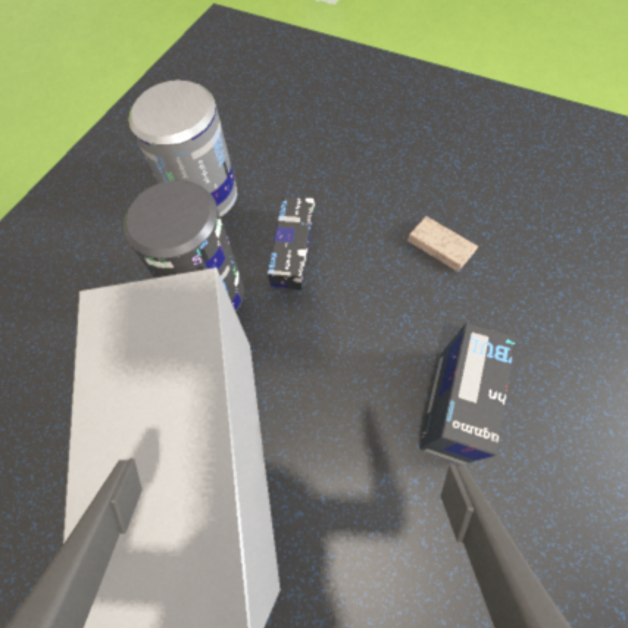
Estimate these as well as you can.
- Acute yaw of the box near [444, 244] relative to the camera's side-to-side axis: 40 degrees
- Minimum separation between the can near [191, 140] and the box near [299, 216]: 5.5 centimetres
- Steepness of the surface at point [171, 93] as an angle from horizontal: 0 degrees
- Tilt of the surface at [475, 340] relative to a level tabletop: 0 degrees
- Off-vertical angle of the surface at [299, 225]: 89 degrees
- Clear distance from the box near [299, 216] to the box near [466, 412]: 13.4 centimetres
